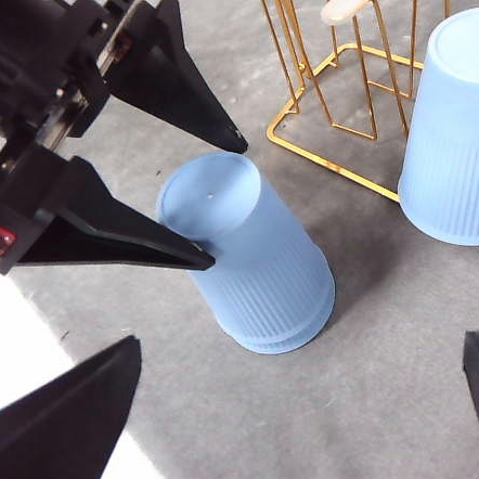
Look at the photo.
- Does the blue ribbed cup at column 268, row 287 sit on the left-hand side of the gripper in this picture?
- yep
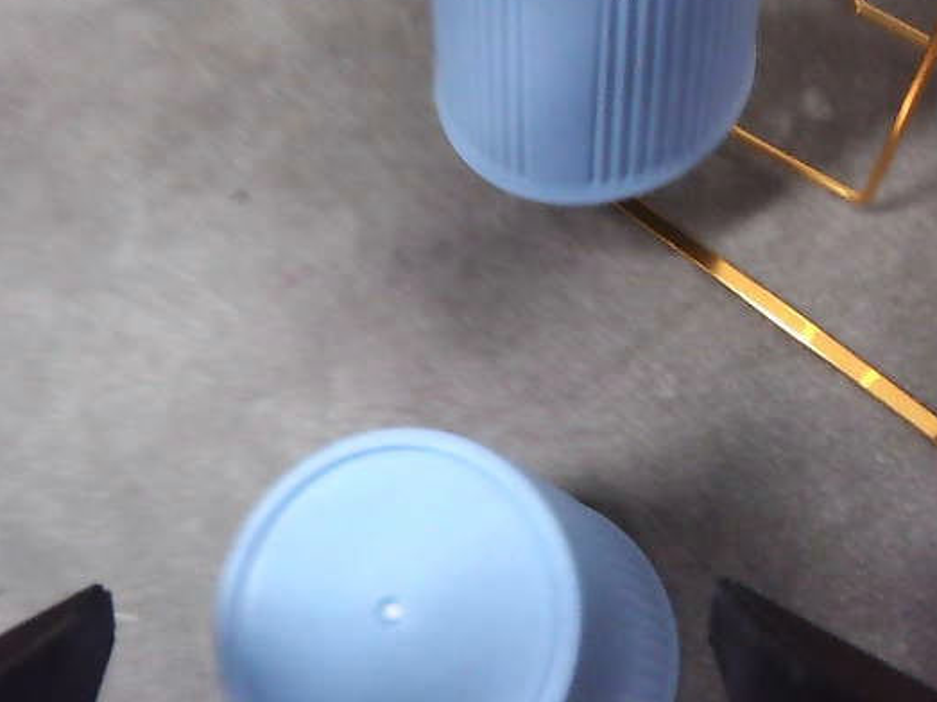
- Does the blue ribbed cup at column 581, row 95 sit on the left-hand side of the gripper in this picture?
- nope
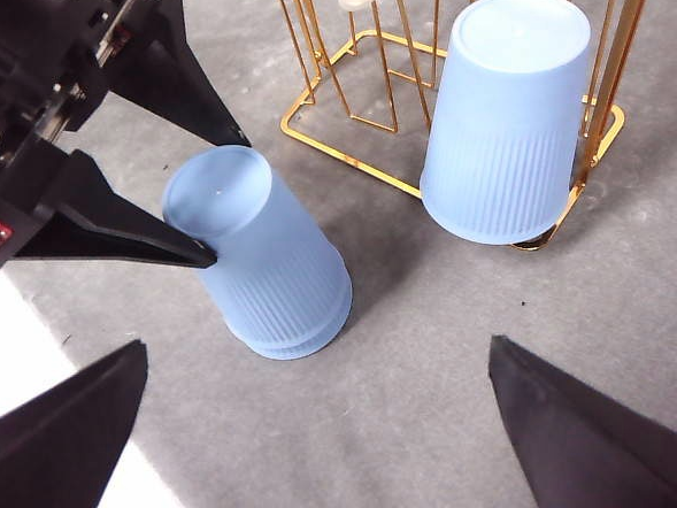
- Does the blue ribbed cup at column 277, row 283 sit on the left-hand side of the gripper in this picture?
- yep
